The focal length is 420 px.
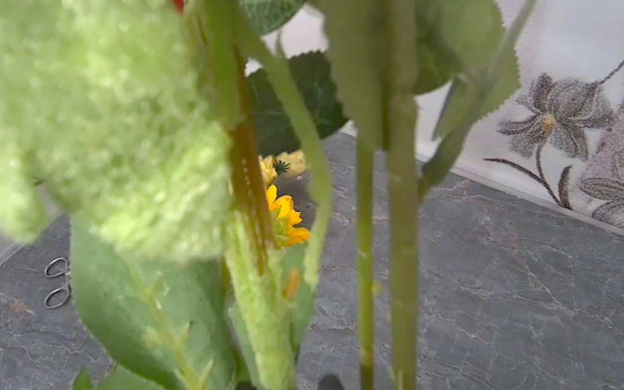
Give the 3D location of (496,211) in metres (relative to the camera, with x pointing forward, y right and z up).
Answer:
(0.489, 0.204, -0.015)

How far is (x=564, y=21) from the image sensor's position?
379 mm

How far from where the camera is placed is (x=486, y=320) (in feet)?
1.327

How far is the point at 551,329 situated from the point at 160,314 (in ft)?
1.290

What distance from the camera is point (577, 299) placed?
16.33 inches

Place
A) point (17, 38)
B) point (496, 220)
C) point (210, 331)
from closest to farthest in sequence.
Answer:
point (17, 38) → point (210, 331) → point (496, 220)

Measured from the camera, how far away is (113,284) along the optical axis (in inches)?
3.97

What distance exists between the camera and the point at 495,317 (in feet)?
1.334

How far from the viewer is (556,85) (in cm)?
41.3

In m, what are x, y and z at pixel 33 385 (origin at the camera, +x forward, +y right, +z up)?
(0.381, -0.261, -0.165)

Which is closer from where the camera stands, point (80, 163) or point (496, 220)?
point (80, 163)

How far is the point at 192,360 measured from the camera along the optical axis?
105 mm

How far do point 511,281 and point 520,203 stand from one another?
102 millimetres

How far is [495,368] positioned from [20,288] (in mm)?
487

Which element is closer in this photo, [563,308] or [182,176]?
[182,176]

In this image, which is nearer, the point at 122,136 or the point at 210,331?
the point at 122,136

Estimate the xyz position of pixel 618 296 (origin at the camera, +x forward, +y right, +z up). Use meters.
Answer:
(0.416, 0.279, -0.085)

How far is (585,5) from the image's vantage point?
0.364 m

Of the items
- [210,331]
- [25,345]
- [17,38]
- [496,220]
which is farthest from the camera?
[496,220]

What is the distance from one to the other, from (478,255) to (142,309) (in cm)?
40.9

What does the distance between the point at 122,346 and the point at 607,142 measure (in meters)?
0.460

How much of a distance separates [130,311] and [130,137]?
2.78 inches

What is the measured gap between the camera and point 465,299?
1.376 ft
